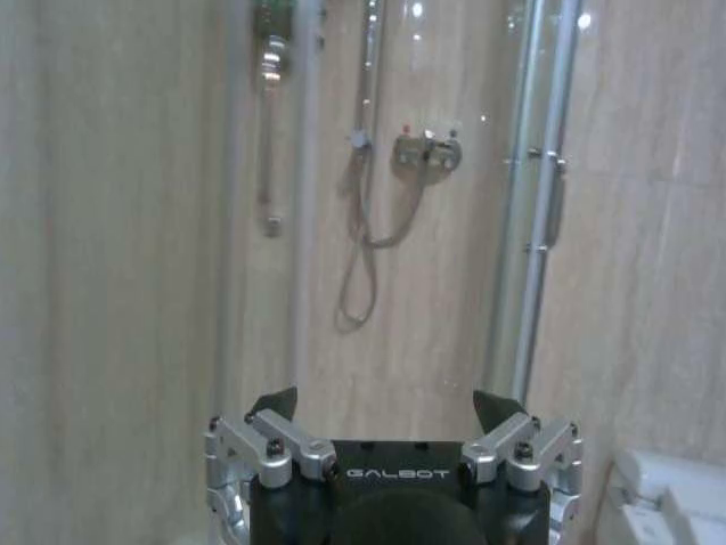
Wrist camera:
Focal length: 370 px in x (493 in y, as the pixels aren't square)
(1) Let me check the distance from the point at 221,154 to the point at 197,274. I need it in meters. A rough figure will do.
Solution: roughly 0.27 meters
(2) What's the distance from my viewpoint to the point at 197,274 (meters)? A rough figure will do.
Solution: Looks like 1.01 meters.
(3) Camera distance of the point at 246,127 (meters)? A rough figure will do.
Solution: Its depth is about 1.20 meters.
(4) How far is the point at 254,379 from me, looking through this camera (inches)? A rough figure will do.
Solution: 52 inches or so.
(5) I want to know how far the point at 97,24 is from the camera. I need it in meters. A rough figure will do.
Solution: Somewhere near 0.63 meters.
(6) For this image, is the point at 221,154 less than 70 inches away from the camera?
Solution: yes
